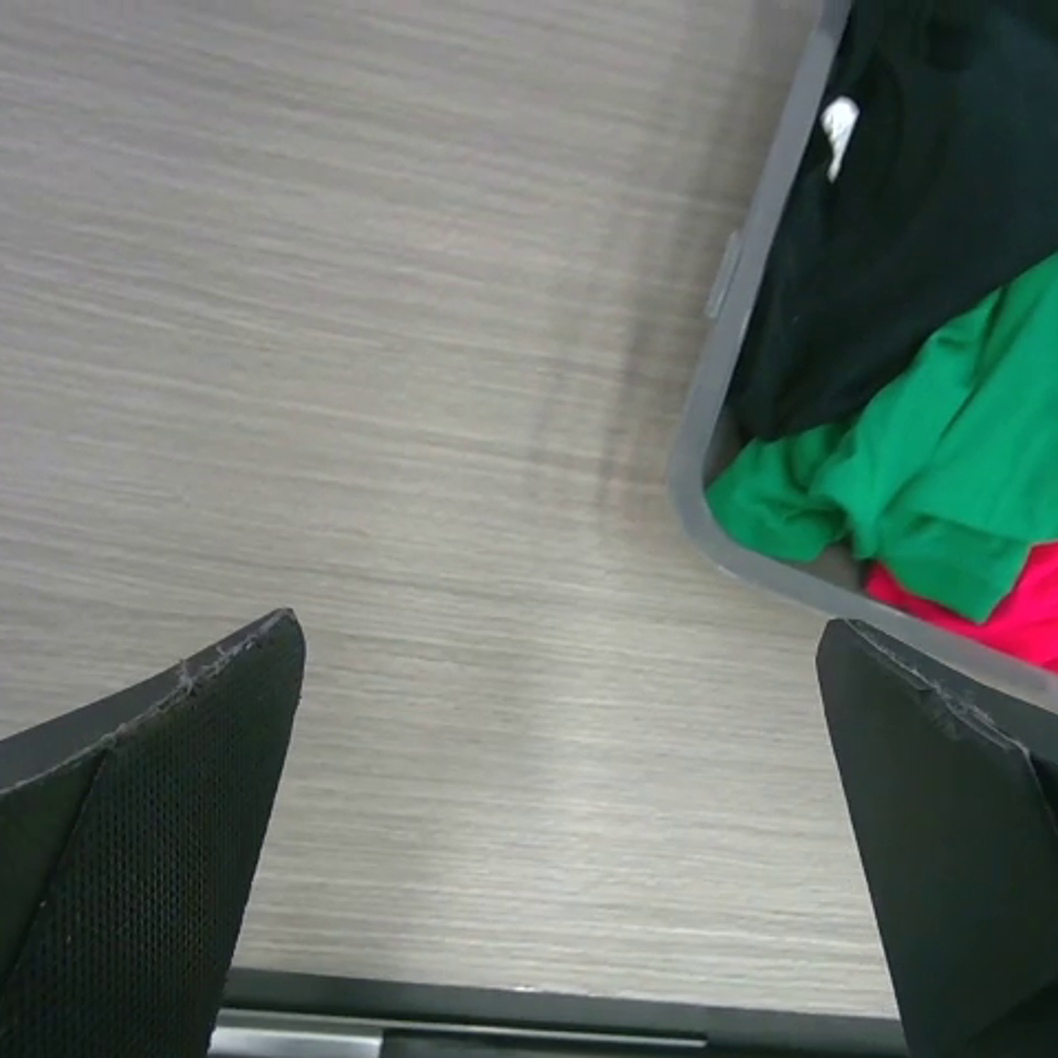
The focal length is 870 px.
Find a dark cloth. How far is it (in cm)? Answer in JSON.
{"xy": [1019, 120], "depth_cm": 38.4}
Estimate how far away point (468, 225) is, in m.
0.415
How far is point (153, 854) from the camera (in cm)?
9.7
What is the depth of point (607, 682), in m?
0.385
